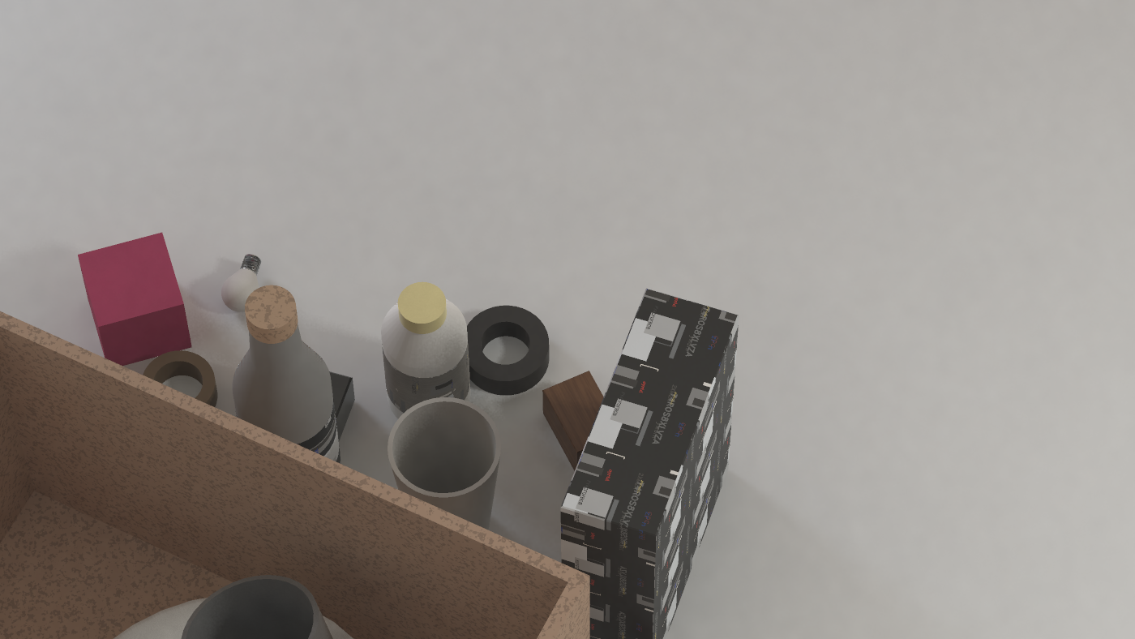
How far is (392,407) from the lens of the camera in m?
2.40

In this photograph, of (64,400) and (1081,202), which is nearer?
(64,400)

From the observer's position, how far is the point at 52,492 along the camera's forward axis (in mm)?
2364

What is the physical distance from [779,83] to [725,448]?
31.2 centimetres

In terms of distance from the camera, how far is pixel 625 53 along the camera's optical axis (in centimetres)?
254.5

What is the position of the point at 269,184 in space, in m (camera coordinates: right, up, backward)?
(-0.199, 0.090, -2.494)

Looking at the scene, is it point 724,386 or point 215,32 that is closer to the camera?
point 724,386

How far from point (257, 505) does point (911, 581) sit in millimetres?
423

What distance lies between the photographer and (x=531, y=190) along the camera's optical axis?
2.49m

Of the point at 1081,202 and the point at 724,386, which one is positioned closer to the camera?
the point at 724,386

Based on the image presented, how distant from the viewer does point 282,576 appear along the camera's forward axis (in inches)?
90.38

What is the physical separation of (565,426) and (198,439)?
0.28 meters

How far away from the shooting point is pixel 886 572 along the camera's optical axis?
2.35 meters

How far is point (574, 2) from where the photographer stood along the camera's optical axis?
101.04 inches

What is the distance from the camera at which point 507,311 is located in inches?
95.35

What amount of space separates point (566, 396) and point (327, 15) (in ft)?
1.18

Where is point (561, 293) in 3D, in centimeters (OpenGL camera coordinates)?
(-0.4, 1.7, -245.1)
